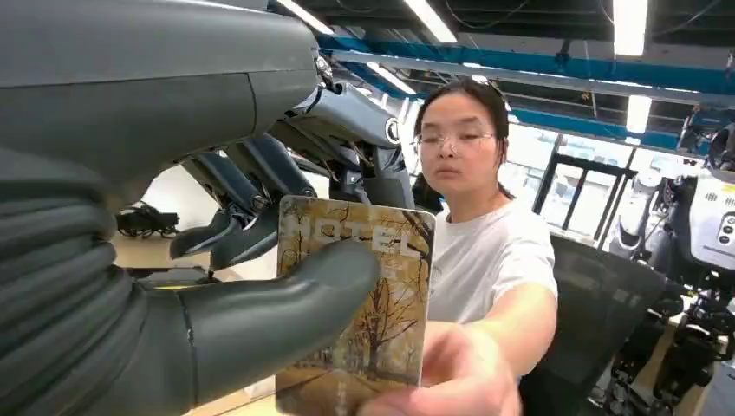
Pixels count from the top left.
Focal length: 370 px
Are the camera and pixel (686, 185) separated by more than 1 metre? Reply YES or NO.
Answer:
YES
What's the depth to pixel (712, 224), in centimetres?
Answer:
approximately 151.0 centimetres
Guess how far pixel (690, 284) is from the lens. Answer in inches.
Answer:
approximately 63.5 inches
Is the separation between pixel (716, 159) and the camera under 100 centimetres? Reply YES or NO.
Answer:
NO
